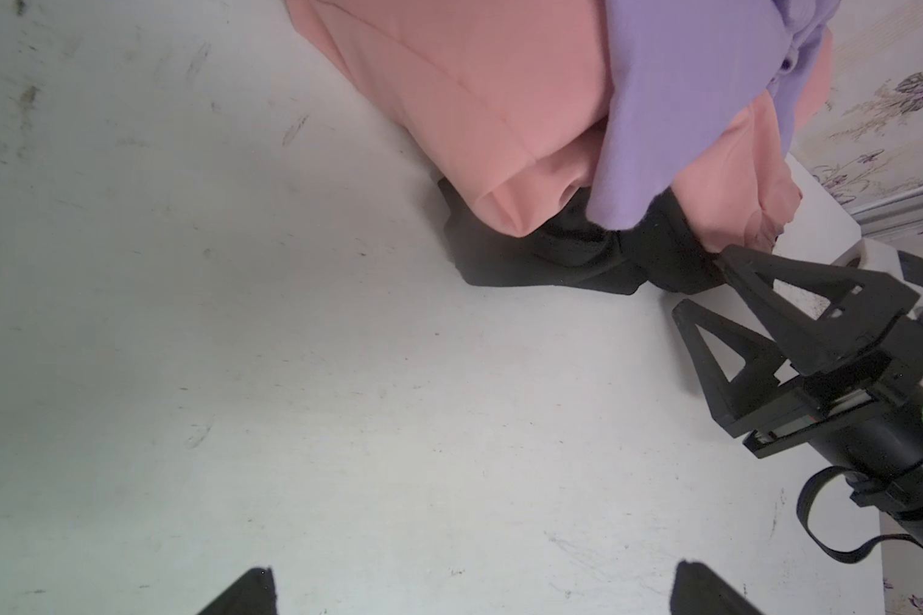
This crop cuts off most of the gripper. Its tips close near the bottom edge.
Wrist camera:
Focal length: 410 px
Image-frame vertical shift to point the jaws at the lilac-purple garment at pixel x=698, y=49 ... Up.
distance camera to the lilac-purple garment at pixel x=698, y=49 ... 162mm.
